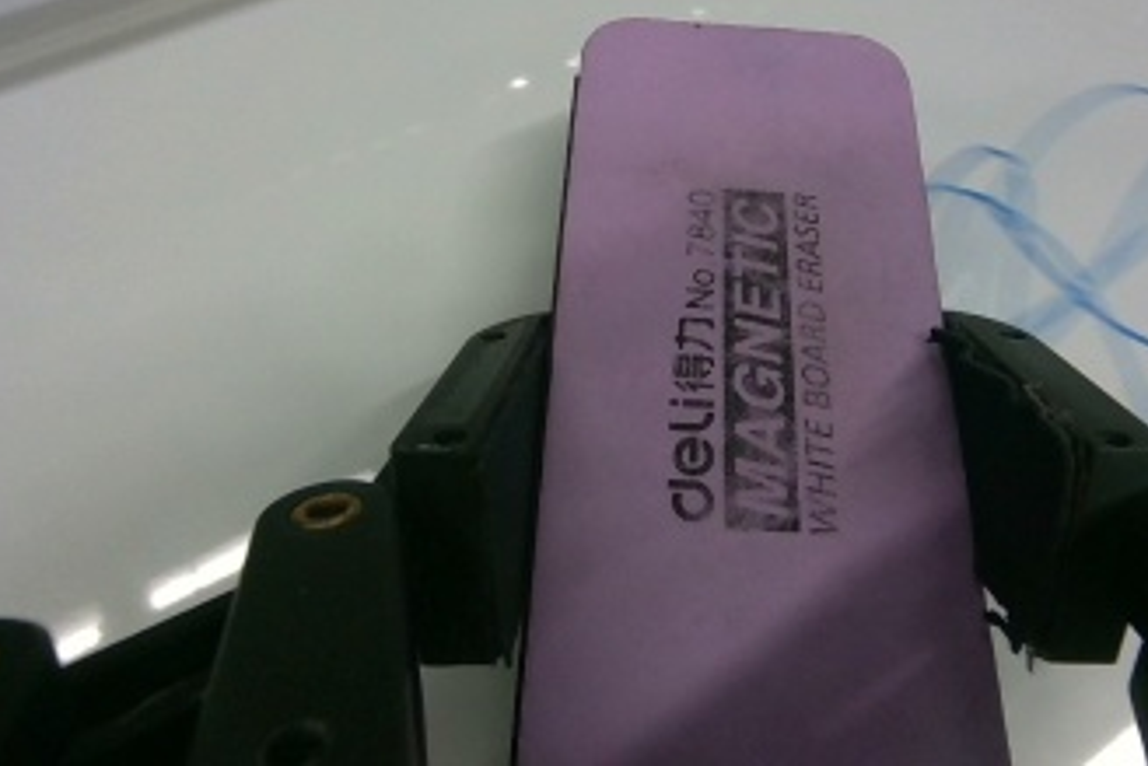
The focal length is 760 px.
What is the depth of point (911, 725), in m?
0.072
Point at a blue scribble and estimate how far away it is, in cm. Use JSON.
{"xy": [985, 180], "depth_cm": 14.5}
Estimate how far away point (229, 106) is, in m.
0.142
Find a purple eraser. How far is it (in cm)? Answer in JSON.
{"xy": [757, 631], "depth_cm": 7.4}
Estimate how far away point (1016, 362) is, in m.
0.080
